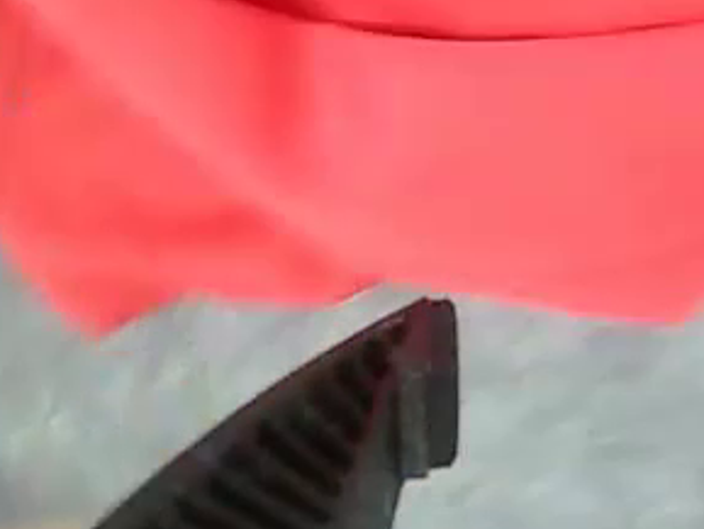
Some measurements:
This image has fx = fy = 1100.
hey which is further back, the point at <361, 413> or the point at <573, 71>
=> the point at <573, 71>
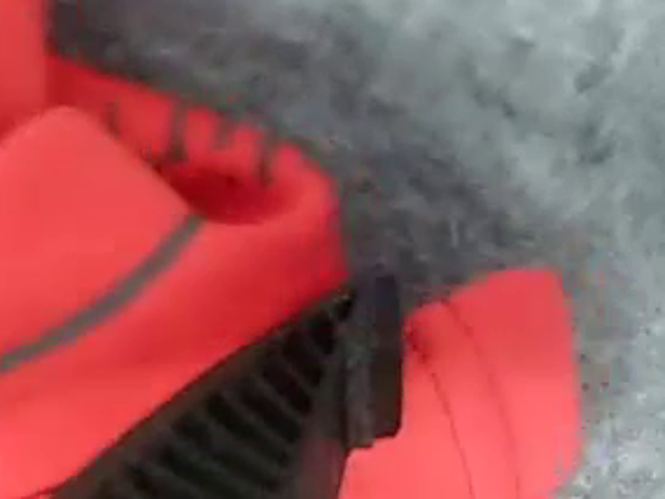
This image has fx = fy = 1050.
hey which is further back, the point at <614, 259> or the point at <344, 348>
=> the point at <614, 259>
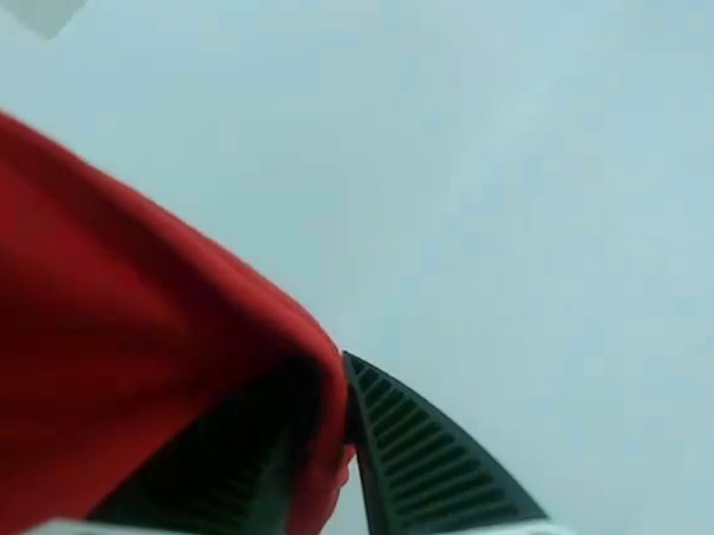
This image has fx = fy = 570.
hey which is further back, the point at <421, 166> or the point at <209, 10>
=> the point at <421, 166>
